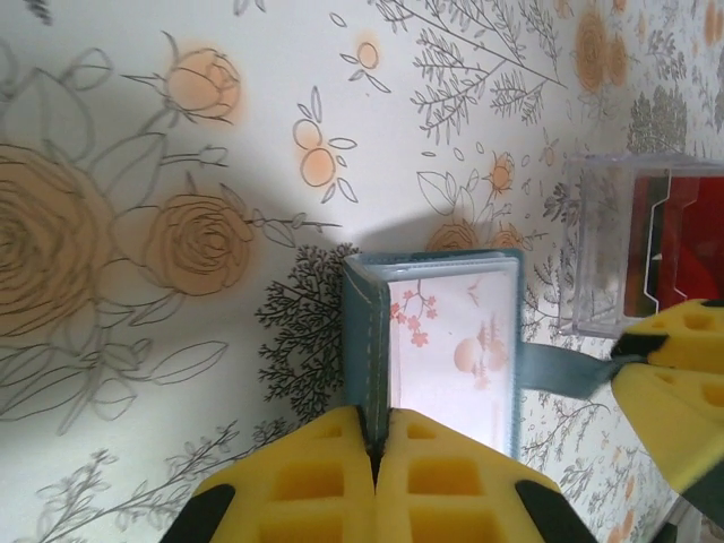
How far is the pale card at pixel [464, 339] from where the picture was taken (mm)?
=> 156 mm
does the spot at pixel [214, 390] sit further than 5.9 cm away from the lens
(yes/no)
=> yes
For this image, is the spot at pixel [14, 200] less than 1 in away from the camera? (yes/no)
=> no
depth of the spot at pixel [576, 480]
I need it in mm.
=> 309 mm
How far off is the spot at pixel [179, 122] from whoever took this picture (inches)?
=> 4.2 in
